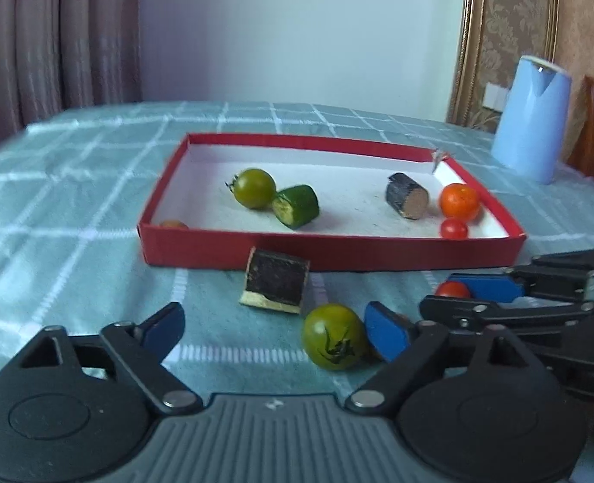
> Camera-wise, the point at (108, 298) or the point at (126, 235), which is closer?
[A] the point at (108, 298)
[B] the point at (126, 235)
A
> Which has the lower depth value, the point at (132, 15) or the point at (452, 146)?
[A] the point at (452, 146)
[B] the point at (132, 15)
A
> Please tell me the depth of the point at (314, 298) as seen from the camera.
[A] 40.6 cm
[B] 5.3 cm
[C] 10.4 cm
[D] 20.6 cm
D
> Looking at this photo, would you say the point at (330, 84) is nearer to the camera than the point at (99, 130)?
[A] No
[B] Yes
A
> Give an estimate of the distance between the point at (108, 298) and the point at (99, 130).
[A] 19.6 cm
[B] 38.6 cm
B
